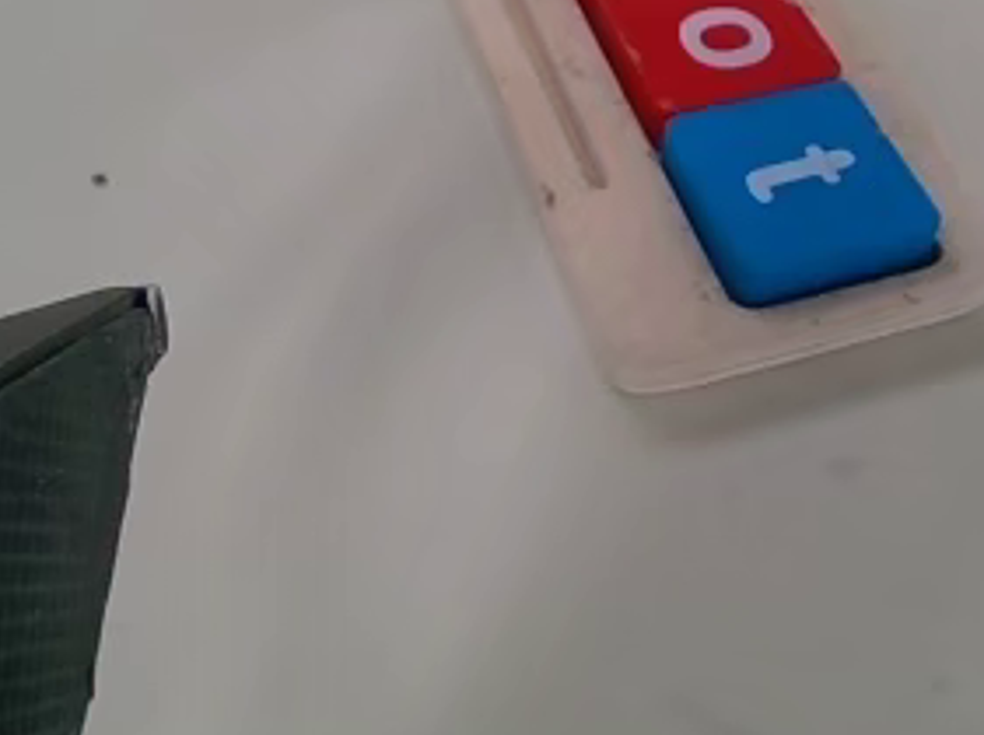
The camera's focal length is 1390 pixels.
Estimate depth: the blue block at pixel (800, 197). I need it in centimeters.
About 19.6 centimeters.
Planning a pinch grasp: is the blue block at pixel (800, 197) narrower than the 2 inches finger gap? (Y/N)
Y.
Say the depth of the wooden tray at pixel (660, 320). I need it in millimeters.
About 190 millimeters.
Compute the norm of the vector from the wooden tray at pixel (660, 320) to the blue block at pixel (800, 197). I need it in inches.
About 1.1 inches.
